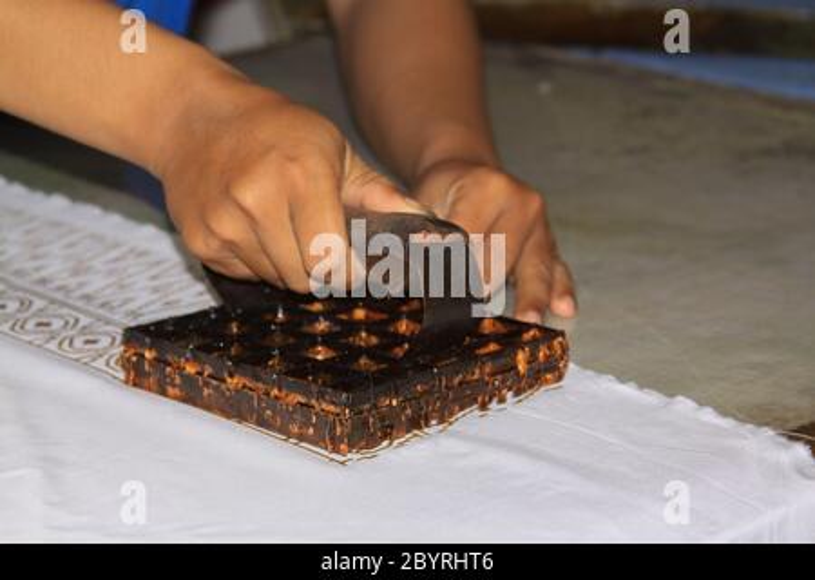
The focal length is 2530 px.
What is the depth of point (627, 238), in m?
1.485
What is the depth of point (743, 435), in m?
1.135
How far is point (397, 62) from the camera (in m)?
1.597
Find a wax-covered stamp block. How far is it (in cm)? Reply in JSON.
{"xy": [339, 368], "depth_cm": 115.3}
